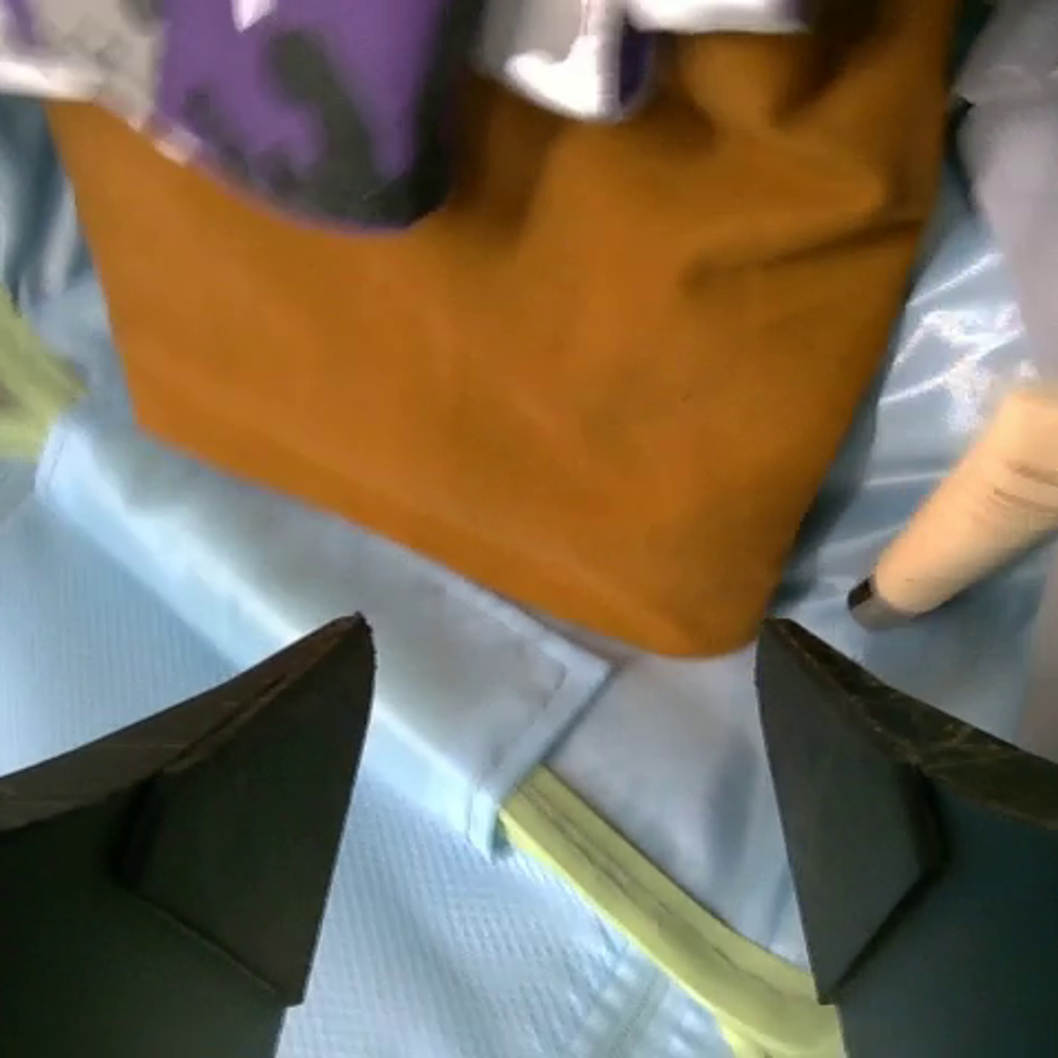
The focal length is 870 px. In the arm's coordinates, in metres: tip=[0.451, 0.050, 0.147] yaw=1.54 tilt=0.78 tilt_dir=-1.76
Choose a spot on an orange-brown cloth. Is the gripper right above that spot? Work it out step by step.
Orange-brown cloth: at (544, 332)
Spot straight below the gripper: (800, 447)
Error right in the picture ≈ -0.057 m
Error up in the picture ≈ 0.012 m
Picture right, in the arm's axes = (cos(yaw), sin(yaw)) = (cos(1.54), sin(1.54)) = (0.031, 1.000)
Picture up, in the arm's axes = (-sin(yaw), cos(yaw)) = (-1.000, 0.031)
Move = error right × picture right + error up × picture up = -0.057 × (0.031, 1.000) + 0.012 × (-1.000, 0.031) = (-0.014, -0.057) m
Goal = tip + move = (0.451, 0.050) + (-0.014, -0.057) = (0.437, -0.007) m
Length of the move = √((-0.014)² + (-0.057)²) = 0.059 m
Lined up (within 0.02 m)? 0.059 ≥ 0.02, so no
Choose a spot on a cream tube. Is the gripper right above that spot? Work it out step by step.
Cream tube: at (1030, 487)
Spot straight below the gripper: (800, 447)
Error right in the picture ≈ 0.046 m
Error up in the picture ≈ 0.017 m (as if seen from straight overhead; perspective puts the point's pixel below the landing spot)
Picture right, in the arm's axes = (cos(yaw), sin(yaw)) = (cos(1.54), sin(1.54)) = (0.031, 1.000)
Picture up, in the arm's axes = (-sin(yaw), cos(yaw)) = (-1.000, 0.031)
Move = error right × picture right + error up × picture up = 0.046 × (0.031, 1.000) + 0.017 × (-1.000, 0.031) = (-0.016, 0.047) m
Goal = tip + move = (0.451, 0.050) + (-0.016, 0.047) = (0.435, 0.097) m
Length of the move = √((-0.016)² + 0.047²) = 0.050 m
Lined up (within 0.02 m)? 0.050 ≥ 0.02, so no
